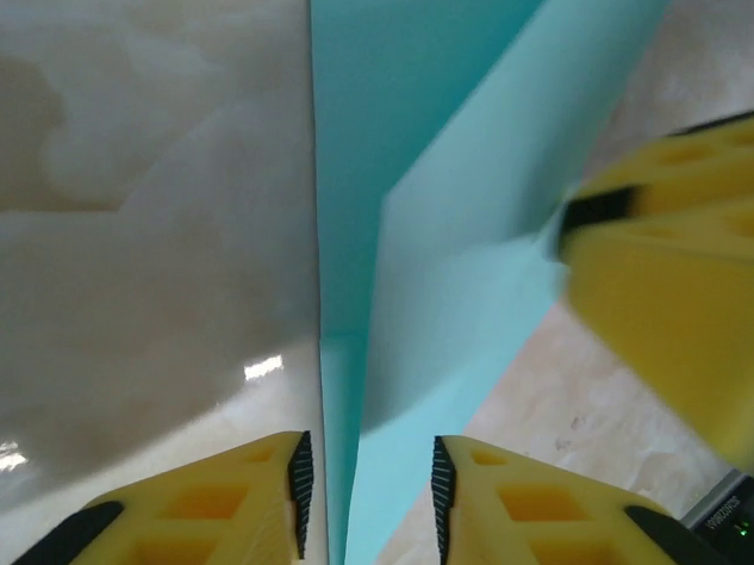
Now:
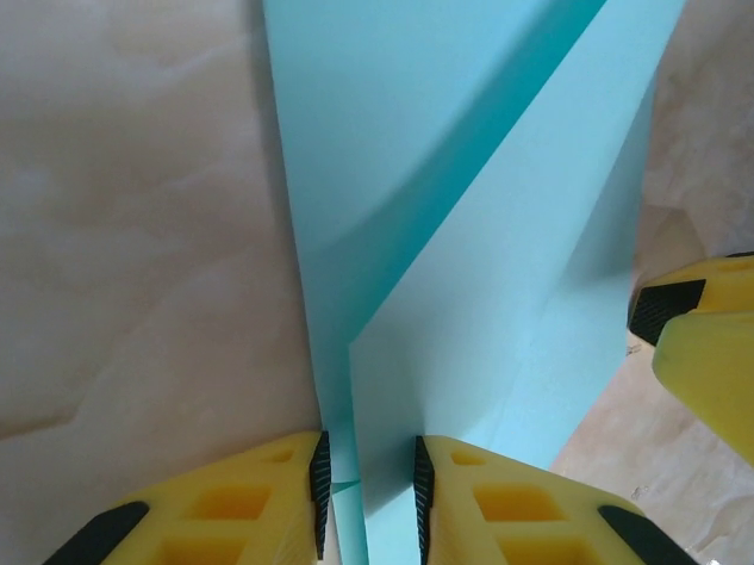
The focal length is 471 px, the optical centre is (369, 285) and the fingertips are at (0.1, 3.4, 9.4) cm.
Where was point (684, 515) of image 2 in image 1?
[614, 459]
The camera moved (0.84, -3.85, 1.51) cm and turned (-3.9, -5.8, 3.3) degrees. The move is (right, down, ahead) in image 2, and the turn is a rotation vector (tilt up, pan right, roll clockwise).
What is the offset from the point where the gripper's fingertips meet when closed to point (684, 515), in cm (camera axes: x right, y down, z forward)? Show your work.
Match in image 1: (614, 459)
Lens distortion: small
With the camera's turn undone = (614, 459) rotated by (3.9, 5.8, -3.3) degrees = (681, 417)
Disparity in y = 417 - 515 = -98 px
Pixels from centre = 417 - 285 = 132 px
Depth = (focal length * move down - pixels from centre * move ahead) / disparity = (471 * (-3.85) - 132 * 1.51) / (-98) = (-1813.35 - 199.32) / (-98) = -2012.67 / (-98) = 20.5 cm
Right of the camera: about 13.9 cm
Down from the camera: about 10.2 cm
Offset = (right, down, depth) - fingertips = (13.9, 10.2, 20.5) - (0.1, 3.4, 9.4) = (13.8, 6.8, 11.1) cm
Between the fingers? no
